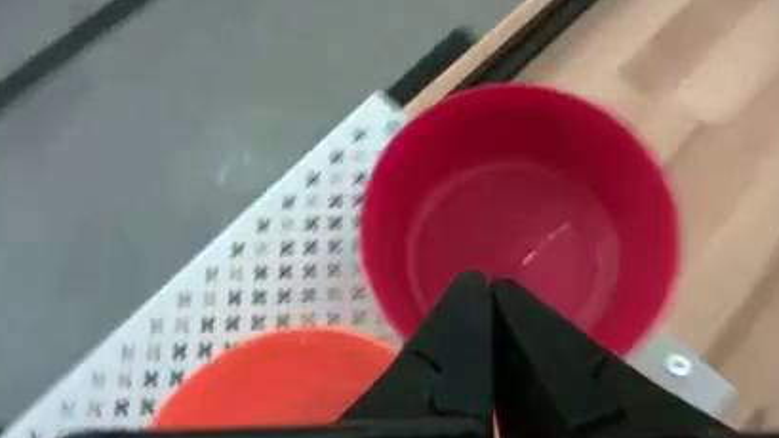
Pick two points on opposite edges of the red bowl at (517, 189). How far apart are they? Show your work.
Actual size ≈ 12.0 cm
Edge pixels: (365, 202), (674, 227)
Apparent size = √((674 - 365)² + (227 - 202)²) = 310 px
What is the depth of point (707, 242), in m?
0.428
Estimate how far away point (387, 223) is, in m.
0.253
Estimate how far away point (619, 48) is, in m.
0.488
